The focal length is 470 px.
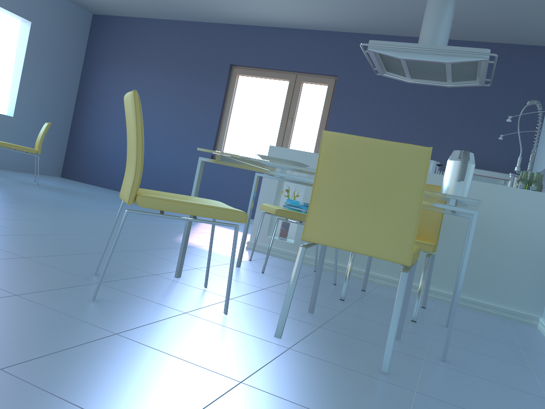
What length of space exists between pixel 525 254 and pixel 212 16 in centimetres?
481

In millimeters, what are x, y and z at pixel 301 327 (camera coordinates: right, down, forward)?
(107, 456, 1745)

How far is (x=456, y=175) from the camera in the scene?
2035 mm

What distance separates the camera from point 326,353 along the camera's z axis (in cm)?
151

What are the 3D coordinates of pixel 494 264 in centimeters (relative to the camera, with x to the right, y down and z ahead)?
(138, 38, 293)

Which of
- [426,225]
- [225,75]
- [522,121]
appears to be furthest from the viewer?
[225,75]

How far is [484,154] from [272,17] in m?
2.91

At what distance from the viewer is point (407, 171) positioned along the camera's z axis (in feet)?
4.72

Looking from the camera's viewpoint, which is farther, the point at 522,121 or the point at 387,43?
the point at 522,121

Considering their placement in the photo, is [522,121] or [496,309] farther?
[522,121]

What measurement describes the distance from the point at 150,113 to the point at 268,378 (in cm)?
592

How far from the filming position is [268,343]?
4.89 feet

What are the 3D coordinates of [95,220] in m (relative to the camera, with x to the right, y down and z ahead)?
(-1.27, 0.12, 3.37)

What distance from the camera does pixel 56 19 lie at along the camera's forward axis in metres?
6.53

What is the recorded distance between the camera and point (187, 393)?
1035 mm

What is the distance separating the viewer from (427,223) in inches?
103

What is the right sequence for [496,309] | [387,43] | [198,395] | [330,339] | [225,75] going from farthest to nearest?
[225,75], [387,43], [496,309], [330,339], [198,395]

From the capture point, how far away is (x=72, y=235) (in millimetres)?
2627

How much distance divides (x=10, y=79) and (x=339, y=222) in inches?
247

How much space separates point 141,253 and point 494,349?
5.81 ft

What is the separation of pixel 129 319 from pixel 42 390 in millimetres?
513

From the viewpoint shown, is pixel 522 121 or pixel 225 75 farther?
pixel 225 75

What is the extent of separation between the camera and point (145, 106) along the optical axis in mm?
6653
